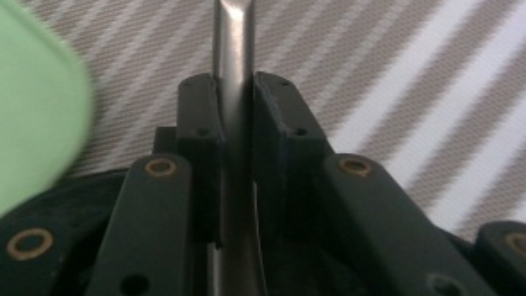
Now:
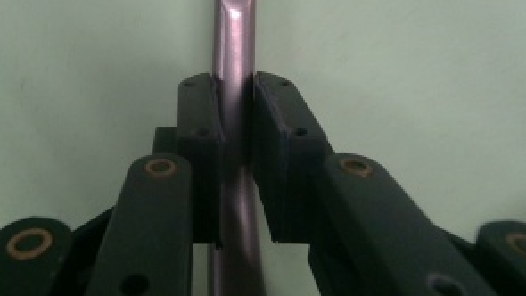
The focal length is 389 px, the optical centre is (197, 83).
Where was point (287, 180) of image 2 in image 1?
on the gripper
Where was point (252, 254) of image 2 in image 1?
on the gripper
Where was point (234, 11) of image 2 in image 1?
moved
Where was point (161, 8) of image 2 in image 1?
out of view
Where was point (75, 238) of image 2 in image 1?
on the gripper
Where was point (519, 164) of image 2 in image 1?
out of view
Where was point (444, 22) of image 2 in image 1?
out of view
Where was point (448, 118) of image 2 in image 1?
out of view
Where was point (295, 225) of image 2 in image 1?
on the gripper
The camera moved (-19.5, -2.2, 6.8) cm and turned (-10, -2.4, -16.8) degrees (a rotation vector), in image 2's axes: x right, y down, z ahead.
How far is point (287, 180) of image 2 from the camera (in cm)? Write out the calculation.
Match in image 1: it moves with the camera, so can't triangulate
Estimated depth ≈ 7.0 cm
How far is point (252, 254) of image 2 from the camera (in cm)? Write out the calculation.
Match in image 1: it moves with the camera, so can't triangulate
Estimated depth ≈ 9.0 cm
